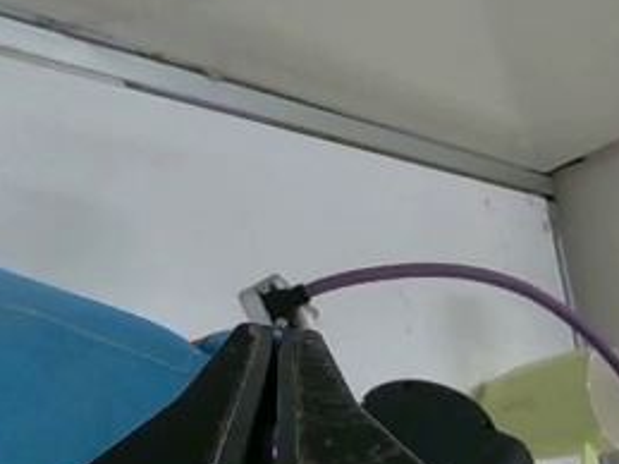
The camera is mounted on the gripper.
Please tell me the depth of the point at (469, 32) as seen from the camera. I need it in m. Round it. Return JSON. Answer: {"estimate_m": 0.70}
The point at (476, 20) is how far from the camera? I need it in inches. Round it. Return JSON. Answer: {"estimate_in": 27}
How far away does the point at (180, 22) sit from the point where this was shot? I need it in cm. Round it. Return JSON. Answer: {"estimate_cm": 62}
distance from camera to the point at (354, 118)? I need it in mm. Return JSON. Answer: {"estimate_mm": 780}
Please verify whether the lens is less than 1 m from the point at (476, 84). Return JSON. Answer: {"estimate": true}
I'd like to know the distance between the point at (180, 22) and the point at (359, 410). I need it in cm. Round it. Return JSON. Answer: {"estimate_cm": 54}
